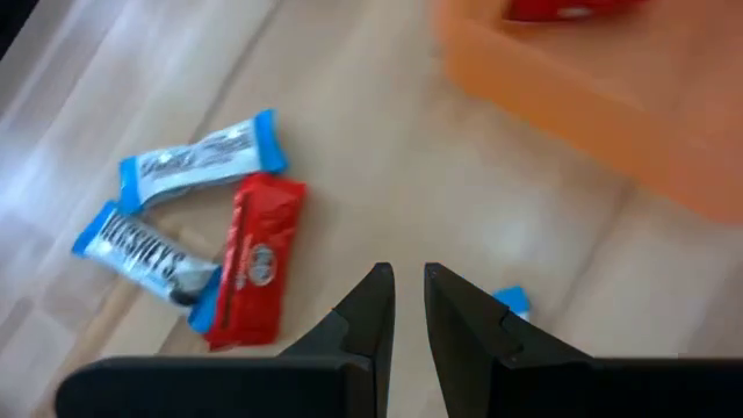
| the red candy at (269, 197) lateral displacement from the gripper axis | 62 mm left |
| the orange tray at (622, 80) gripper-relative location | 114 mm right; 54 mm up; 102 mm forward |
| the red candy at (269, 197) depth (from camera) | 186 mm |
